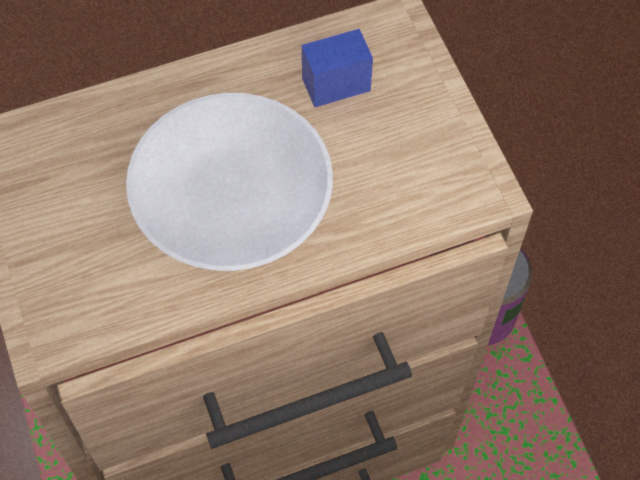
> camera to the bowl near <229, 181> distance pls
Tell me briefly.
Roughly 74.1 cm.
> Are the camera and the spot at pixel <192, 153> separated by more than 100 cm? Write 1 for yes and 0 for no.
0
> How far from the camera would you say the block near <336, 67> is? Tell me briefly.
Approximately 74.2 cm.
